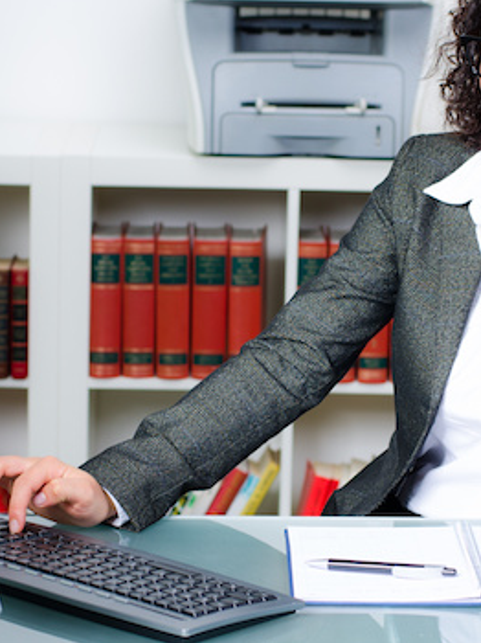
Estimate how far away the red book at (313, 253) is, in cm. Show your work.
Endpoints: (302, 229), (301, 286)
Actual size ≈ 11.1 cm
Size in pixels = sqrt((302 - 301)^2 + (286 - 229)^2) = 57 px
Focal length ≈ 1340 px
Distance = focal length * actual size / size in pixels = 1340 * 11.1 / 57 = 260.9 cm
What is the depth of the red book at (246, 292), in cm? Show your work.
Endpoints: (239, 228), (235, 355)
Actual size ≈ 24.7 cm
Size in pixels = sqrt((239 - 235)^2 + (355 - 228)^2) = 127 px
Distance = focal length * actual size / size in pixels = 1340 * 24.7 / 127 = 260.6 cm
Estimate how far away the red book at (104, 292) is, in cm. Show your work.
Endpoints: (106, 224), (105, 378)
Actual size ≈ 29.4 cm
Size in pixels = sqrt((106 - 105)^2 + (378 - 224)^2) = 154 px
Distance = focal length * actual size / size in pixels = 1340 * 29.4 / 154 = 255.8 cm
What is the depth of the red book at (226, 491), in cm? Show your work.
Endpoints: (241, 467), (213, 515)
Actual size ≈ 11.5 cm
Size in pixels = sqrt((241 - 213)^2 + (515 - 467)^2) = 56 px
Distance = focal length * actual size / size in pixels = 1340 * 11.5 / 56 = 275.2 cm
